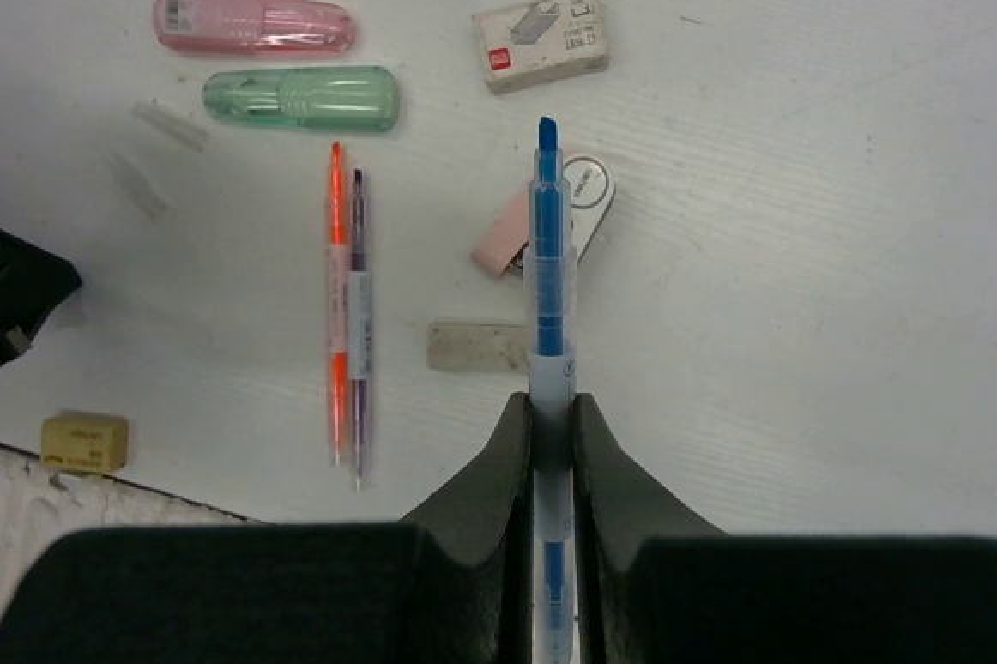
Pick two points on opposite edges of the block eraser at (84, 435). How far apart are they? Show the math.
Real size ~ 2.8 cm
Opposite edges: (83, 474), (86, 413)
Size in the image = sqrt((86 - 83)**2 + (474 - 413)**2) = 61 px
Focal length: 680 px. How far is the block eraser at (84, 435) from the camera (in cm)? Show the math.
Distance = focal length * real size / size in the image = 680 * 2.8 / 61 = 31.2 cm
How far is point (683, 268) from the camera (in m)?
0.301
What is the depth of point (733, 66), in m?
0.295
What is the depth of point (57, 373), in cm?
31.2
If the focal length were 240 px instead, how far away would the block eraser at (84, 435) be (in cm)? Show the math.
Distance = focal length * real size / size in the image = 240 * 2.8 / 61 = 11.0 cm
